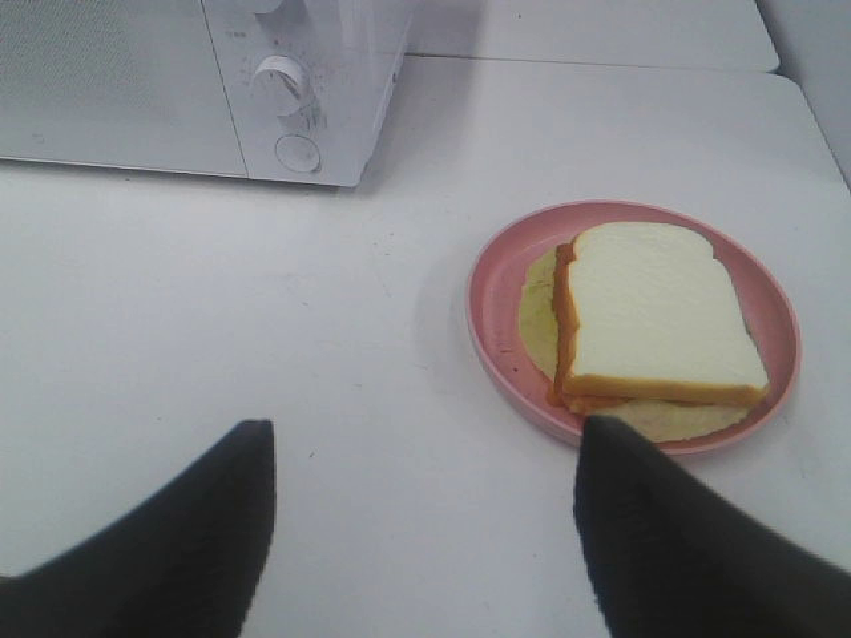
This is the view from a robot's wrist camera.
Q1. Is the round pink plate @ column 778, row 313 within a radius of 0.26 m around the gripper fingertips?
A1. No

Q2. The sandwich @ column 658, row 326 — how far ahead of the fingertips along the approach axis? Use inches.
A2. 10.0

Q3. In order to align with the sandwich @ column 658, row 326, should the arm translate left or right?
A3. right

